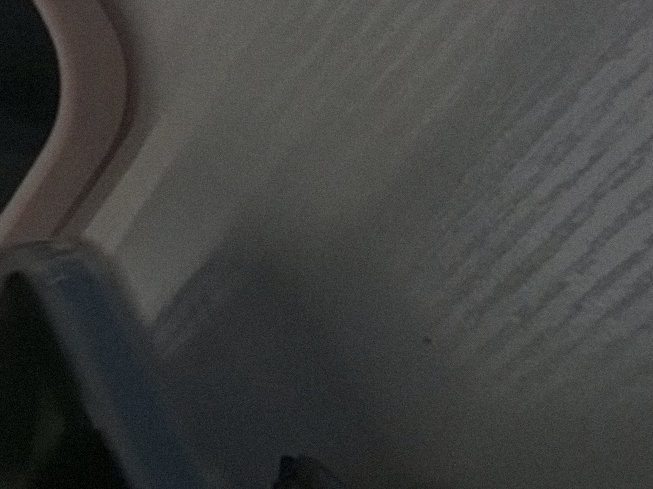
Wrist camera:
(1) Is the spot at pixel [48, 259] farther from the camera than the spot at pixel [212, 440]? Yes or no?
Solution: No
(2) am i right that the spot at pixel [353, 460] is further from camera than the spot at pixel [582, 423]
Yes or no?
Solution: Yes
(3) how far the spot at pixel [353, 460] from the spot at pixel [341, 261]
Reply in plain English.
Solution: The estimated distance from the spot at pixel [341, 261] to the spot at pixel [353, 460] is 27 millimeters.
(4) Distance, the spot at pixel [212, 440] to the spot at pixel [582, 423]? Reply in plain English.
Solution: The spot at pixel [582, 423] lies at a distance from the spot at pixel [212, 440] of about 61 millimeters.
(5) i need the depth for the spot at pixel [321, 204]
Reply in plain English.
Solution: The photo places the spot at pixel [321, 204] at a depth of 145 millimeters.
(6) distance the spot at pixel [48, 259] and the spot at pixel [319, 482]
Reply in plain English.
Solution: Measured in 3D, the distance from the spot at pixel [48, 259] to the spot at pixel [319, 482] is 47 millimeters.
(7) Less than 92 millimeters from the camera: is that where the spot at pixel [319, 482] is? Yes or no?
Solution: No
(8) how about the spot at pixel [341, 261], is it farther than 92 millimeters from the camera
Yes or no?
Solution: Yes
